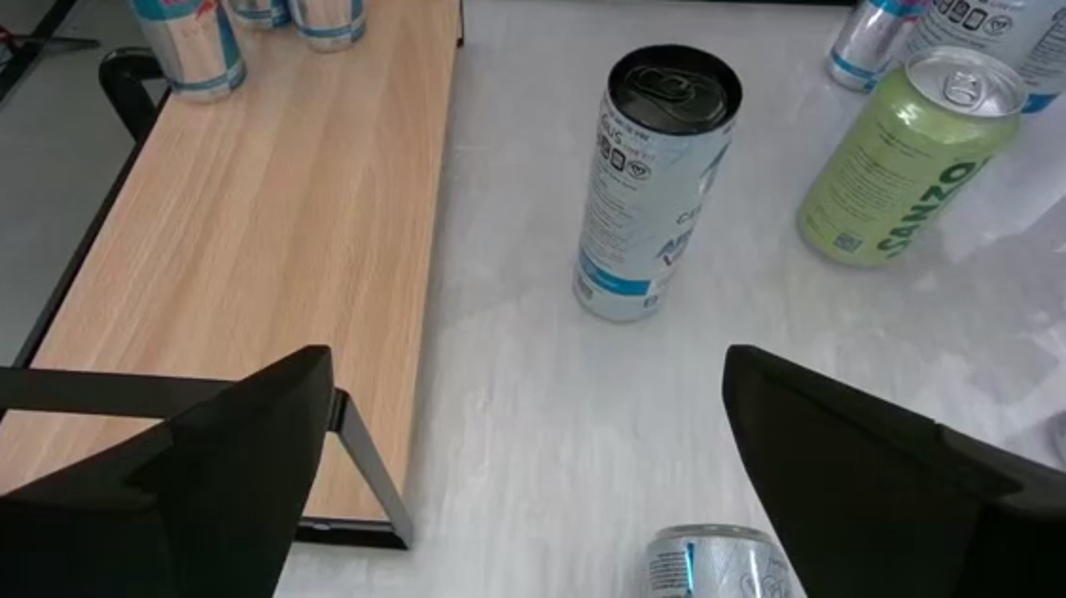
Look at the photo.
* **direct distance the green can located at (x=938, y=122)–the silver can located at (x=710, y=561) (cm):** 23.6
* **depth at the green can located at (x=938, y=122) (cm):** 29.5
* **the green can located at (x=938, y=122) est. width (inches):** 2.4
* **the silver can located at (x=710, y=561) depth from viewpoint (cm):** 24.0
